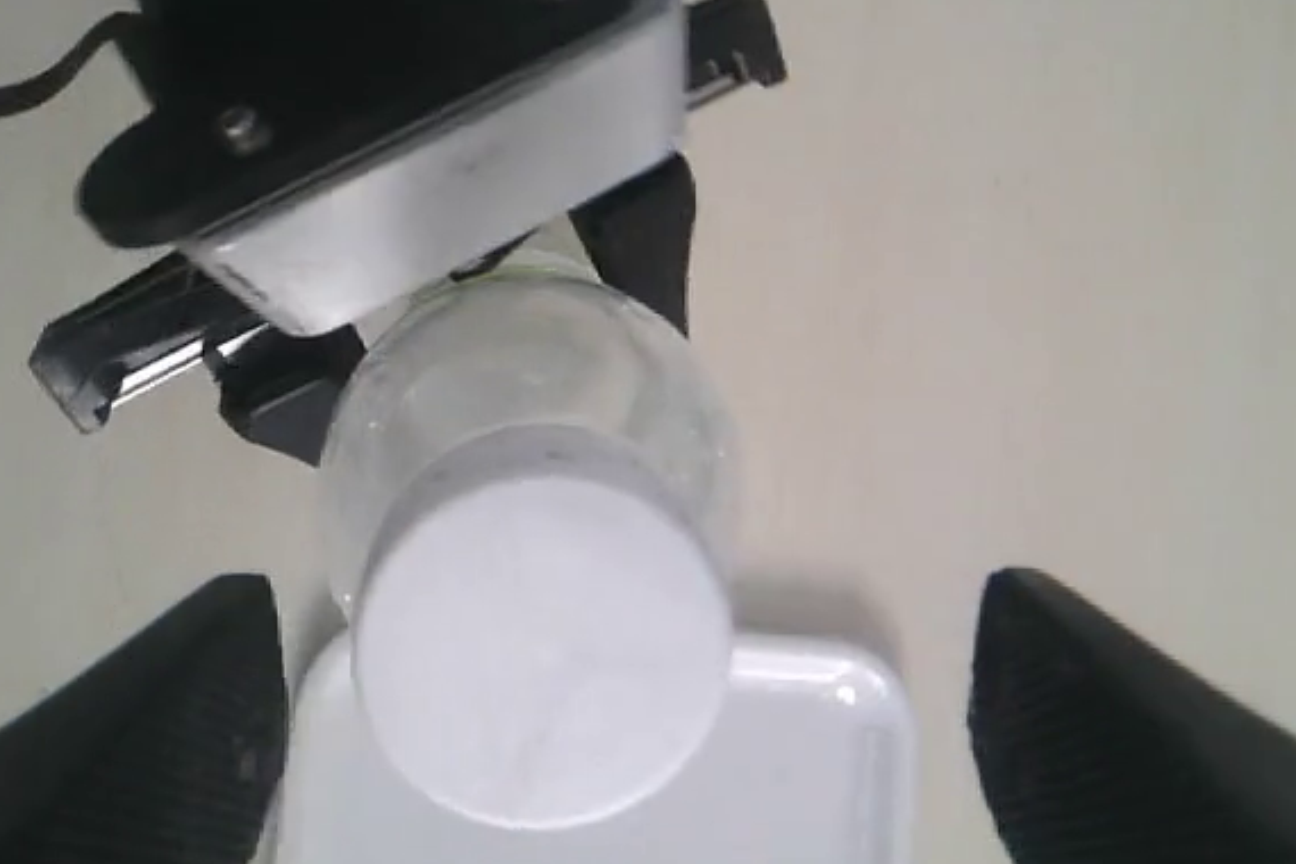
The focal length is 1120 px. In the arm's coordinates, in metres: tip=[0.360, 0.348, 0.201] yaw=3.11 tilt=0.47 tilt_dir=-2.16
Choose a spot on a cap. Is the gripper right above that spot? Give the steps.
Cap: pixel (537, 626)
Going straight down, the gripper lands at: (634, 654)
Error right in the image ≈ -0.013 m
Error up in the image ≈ 0.006 m
Image right, in the arm's axes = (cos(yaw), sin(yaw)) = (cos(3.11), sin(3.11)) = (-1.000, 0.032)
Image up, in the arm's axes = (-sin(yaw), cos(yaw)) = (-0.032, -1.000)
Move = error right × image right + error up × image up = -0.013 × (-1.000, 0.032) + 0.006 × (-0.032, -1.000) = (0.013, -0.006) m
Goal = tip + move = (0.360, 0.348) + (0.013, -0.006) = (0.373, 0.342) m
Length of the move = √(0.013² + (-0.006)²) = 0.014 m
Lined up (within 0.02 m)? 0.014 < 0.02, so yes
